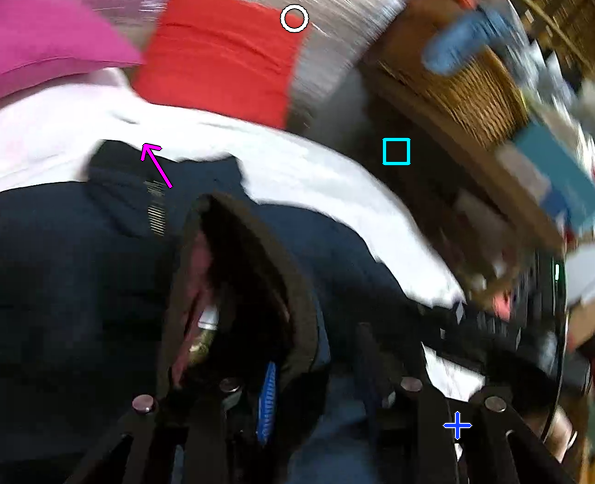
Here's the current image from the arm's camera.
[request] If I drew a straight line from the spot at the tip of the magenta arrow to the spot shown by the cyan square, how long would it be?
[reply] 92.2 cm
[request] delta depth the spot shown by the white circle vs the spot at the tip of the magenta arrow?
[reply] 28.1 cm
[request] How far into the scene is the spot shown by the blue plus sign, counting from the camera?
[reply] 5.7 cm
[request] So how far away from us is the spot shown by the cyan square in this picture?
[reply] 101.8 cm
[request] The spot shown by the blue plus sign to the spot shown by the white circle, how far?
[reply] 90.3 cm
